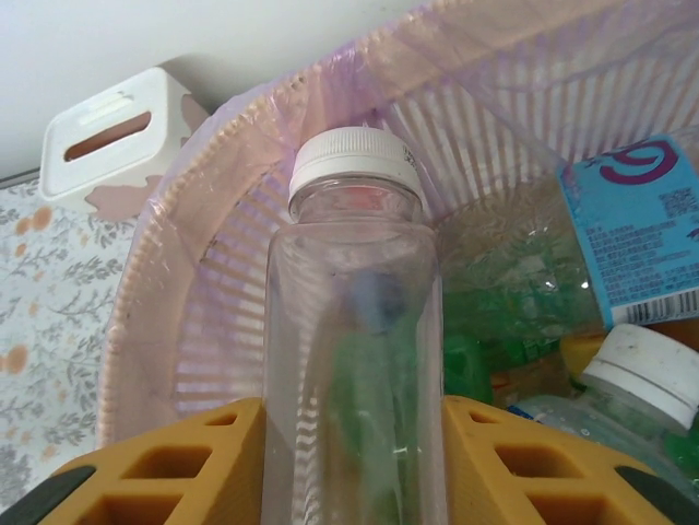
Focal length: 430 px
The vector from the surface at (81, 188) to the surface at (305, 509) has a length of 50.9 centimetres.
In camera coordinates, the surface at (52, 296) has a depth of 57.4 centimetres.
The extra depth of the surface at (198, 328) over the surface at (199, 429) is 6.1 centimetres.
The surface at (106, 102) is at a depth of 50.2 centimetres.
